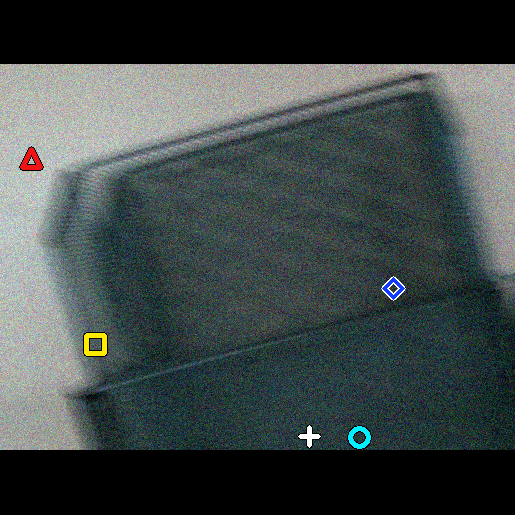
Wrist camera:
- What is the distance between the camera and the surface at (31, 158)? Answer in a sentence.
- Measured from the camera, the surface at (31, 158) is 514mm away.
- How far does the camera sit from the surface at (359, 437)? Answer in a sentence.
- The camera sees the surface at (359, 437) at a depth of 481mm.
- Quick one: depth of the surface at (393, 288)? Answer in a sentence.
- The camera is separated from the surface at (393, 288) by 474mm.
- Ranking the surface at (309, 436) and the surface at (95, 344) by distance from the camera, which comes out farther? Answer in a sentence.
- Out of the surface at (309, 436) and the surface at (95, 344), the one further from the camera is the surface at (309, 436).
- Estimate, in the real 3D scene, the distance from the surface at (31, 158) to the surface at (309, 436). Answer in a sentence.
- Taking depth into account, the surface at (31, 158) and the surface at (309, 436) are 306mm apart.
